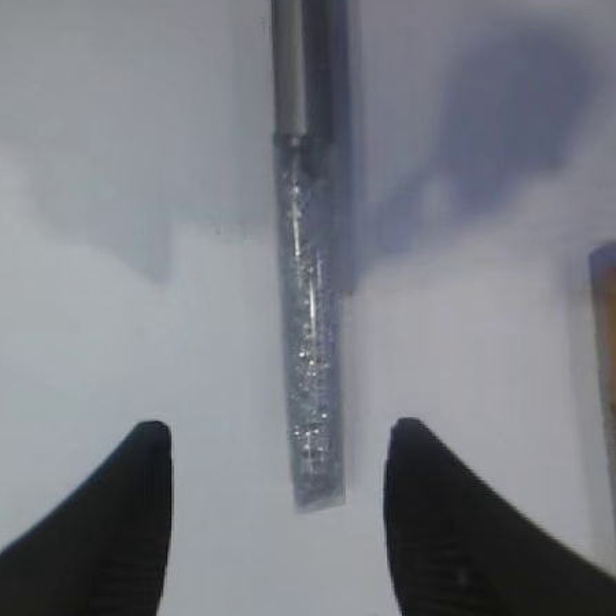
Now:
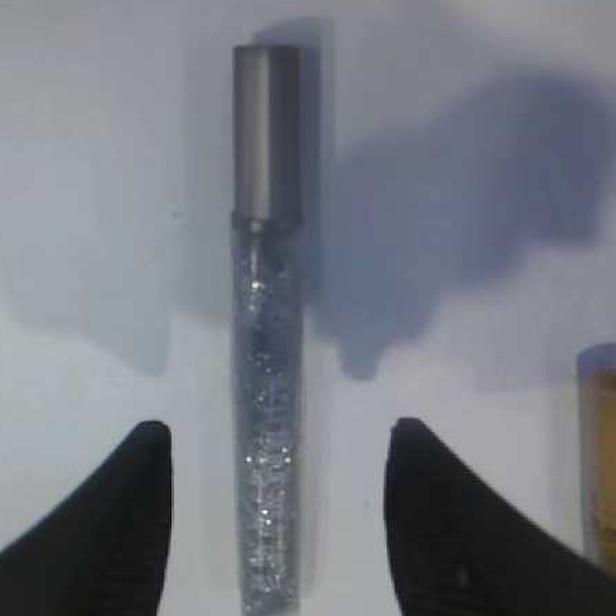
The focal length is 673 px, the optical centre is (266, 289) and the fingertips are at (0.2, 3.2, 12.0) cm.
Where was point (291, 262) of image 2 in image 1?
[326, 172]
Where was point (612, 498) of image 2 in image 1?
out of view
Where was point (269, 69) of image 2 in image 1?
[302, 5]
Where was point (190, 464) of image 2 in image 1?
[244, 360]
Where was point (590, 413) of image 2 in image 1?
[603, 306]
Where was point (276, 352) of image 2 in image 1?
[316, 253]
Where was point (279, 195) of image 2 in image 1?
[313, 113]
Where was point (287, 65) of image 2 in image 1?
[317, 1]
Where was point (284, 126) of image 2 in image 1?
[316, 53]
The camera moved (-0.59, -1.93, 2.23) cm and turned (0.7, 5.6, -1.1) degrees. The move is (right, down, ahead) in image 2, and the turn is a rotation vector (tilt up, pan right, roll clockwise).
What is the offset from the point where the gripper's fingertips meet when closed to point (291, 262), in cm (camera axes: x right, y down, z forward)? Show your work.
In image 1: (326, 172)
Lens distortion: small
Corrected for the turn = (326, 172) rotated by (-0.7, -5.6, 1.1) degrees = (262, 181)
Parallax in y = 181 − 262 = -81 px
Pixels from centre = 181 − 289 = -108 px
Depth = (focal length × move down − pixels from centre × move ahead) ÷ parallax = (673 × (-1.93) − (-108) × 2.23) ÷ (-81) = (-1298.89 − (-240.84)) ÷ (-81) = -1058.05 ÷ (-81) = 13.1 cm
Right of the camera = (x − centre x) × depth ÷ focal length = (291 − 266) × 13.1 ÷ 673 = 0.5 cm
Down from the camera = (y − centre y) × depth ÷ focal length = (262 − 289) × 13.1 ÷ 673 = -0.5 cm
Offset = (right, down, depth) − fingertips = (0.5, -0.5, 13.1) − (0.2, 3.2, 12.0) = (0.3, -3.7, 1.1) cm
Between the fingers? no
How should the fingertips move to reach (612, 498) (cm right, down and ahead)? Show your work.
In image 1: out of view, so can't triangulate
Depth by eye ≈ 14.3 cm
Right of the camera = (x − centre x) × depth ÷ focal length = (612 − 266) × 14.3 ÷ 673 = 7.4 cm
Down from the camera = (y − centre y) × depth ÷ focal length = (498 − 289) × 14.3 ÷ 673 = 4.4 cm
Offset = (right, down, depth) − fingertips = (7.4, 4.4, 14.3) − (0.2, 3.2, 12.0) = (7.2, 1.2, 2.3) cm
Between the fingers? no
